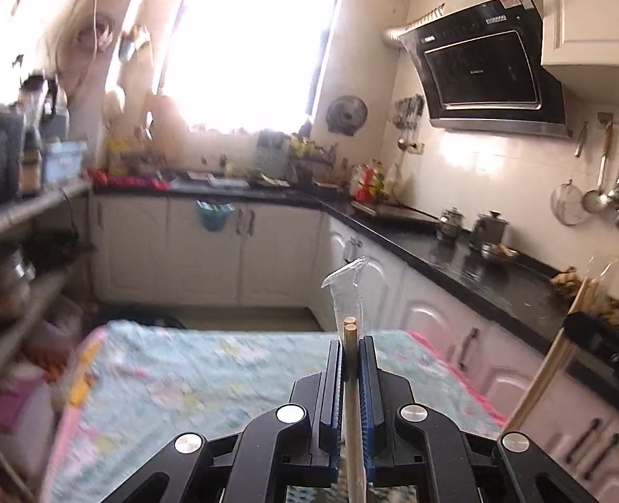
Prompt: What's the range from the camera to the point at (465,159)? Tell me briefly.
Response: The point at (465,159) lies at roughly 58.5 in from the camera.

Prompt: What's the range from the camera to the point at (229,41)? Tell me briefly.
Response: The point at (229,41) lies at roughly 73.8 in from the camera.

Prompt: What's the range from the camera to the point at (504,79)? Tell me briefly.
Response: The point at (504,79) lies at roughly 40.3 in from the camera.

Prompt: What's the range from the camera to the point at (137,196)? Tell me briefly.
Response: The point at (137,196) lies at roughly 57.1 in from the camera.

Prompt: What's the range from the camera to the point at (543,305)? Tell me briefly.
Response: The point at (543,305) lies at roughly 26.9 in from the camera.

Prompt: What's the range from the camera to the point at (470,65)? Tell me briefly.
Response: The point at (470,65) lies at roughly 45.5 in from the camera.

